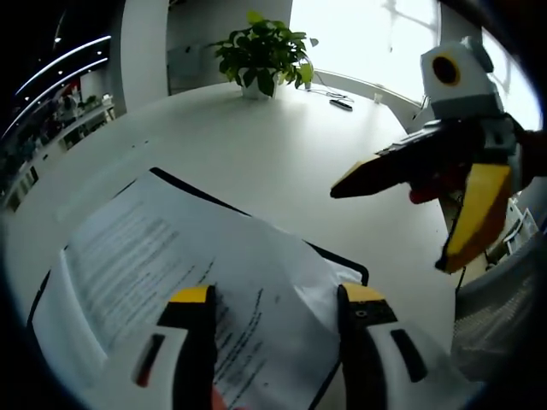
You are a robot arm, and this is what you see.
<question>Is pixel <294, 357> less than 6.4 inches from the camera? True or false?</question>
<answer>True.</answer>
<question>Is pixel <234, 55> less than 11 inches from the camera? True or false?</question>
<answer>False.</answer>
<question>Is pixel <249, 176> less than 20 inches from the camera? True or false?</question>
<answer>True.</answer>
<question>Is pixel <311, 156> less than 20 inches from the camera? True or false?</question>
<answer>True.</answer>
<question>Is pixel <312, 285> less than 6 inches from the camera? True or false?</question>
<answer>True.</answer>
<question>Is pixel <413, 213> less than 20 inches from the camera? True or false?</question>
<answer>True.</answer>
